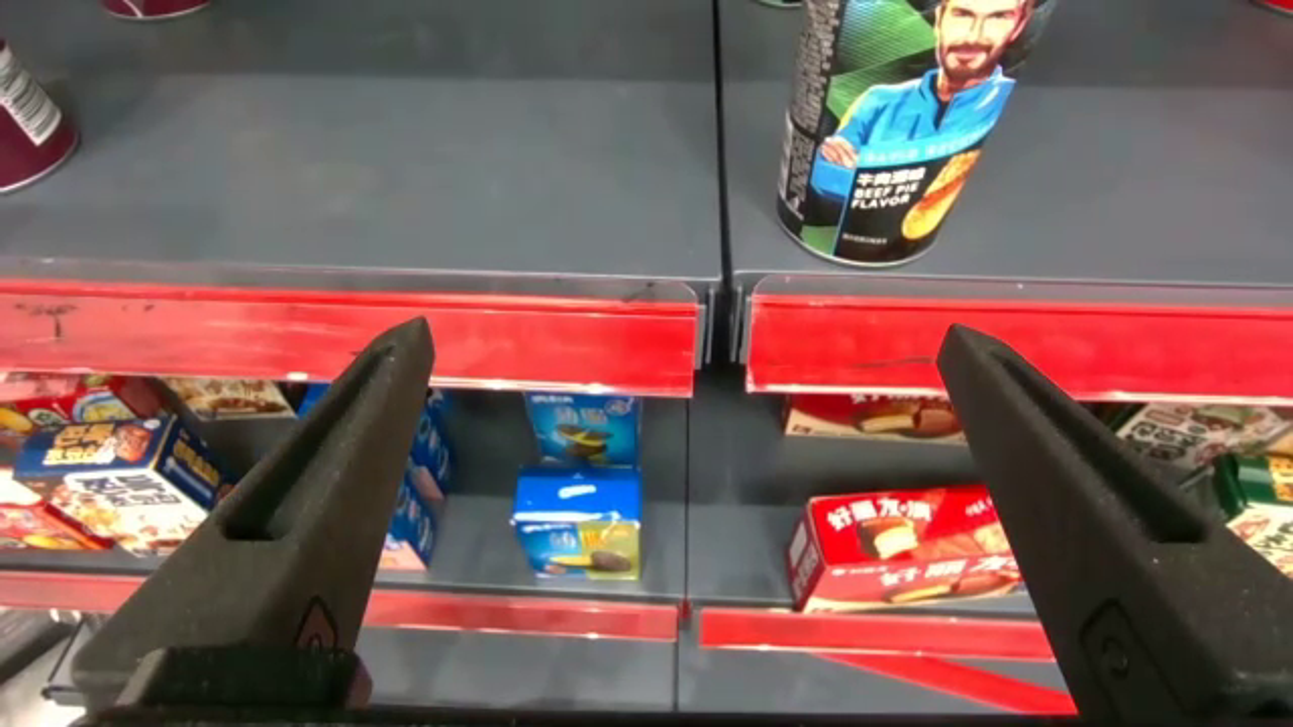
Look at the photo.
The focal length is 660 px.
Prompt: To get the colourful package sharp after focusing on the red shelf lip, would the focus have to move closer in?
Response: no

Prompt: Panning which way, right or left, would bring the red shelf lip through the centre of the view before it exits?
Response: right

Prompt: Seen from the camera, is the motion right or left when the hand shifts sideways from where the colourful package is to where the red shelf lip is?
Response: right

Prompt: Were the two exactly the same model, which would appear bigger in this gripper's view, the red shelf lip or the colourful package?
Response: the red shelf lip

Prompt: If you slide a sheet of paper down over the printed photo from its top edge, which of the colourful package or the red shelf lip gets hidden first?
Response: the red shelf lip

